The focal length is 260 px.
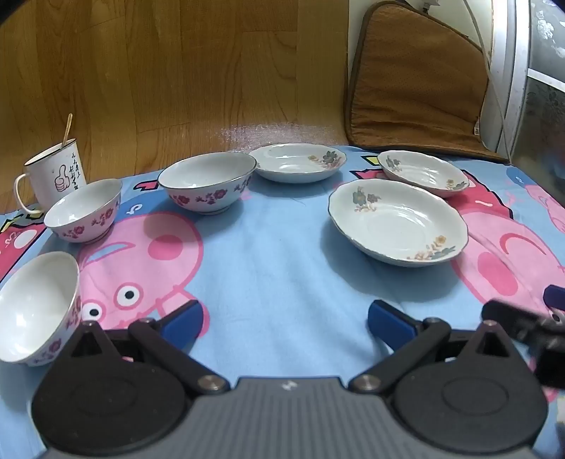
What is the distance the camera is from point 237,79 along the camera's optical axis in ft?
1.146

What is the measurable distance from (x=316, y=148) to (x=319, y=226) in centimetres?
15.9

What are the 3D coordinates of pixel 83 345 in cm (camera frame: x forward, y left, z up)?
(6.7, 7.4, -3.6)

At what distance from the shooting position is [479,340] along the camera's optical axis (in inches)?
2.78

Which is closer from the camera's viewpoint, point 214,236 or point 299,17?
point 214,236

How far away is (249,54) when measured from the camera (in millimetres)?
326

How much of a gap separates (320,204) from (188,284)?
0.460 feet

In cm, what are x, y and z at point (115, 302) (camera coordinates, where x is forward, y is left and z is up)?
(15.0, 12.1, -4.1)

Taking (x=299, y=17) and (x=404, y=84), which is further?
(x=404, y=84)

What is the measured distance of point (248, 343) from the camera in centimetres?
13.5

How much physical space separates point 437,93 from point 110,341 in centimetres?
59.9

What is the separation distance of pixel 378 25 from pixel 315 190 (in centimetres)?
33.5

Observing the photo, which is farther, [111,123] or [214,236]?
[111,123]

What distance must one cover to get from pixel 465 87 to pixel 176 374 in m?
0.661

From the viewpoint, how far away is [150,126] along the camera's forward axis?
0.349m

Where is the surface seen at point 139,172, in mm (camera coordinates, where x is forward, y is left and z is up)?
(338, 225, 105)

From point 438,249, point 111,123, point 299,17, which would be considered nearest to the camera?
point 438,249

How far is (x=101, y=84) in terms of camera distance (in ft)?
0.909

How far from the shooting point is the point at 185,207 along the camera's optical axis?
21.1 centimetres

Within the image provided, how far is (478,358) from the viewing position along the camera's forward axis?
5.8 centimetres

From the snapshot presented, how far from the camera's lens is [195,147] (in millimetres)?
366

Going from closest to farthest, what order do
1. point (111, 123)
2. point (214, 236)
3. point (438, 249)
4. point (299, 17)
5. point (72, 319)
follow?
point (72, 319) < point (438, 249) < point (214, 236) < point (299, 17) < point (111, 123)

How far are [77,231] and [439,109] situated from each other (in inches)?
24.59
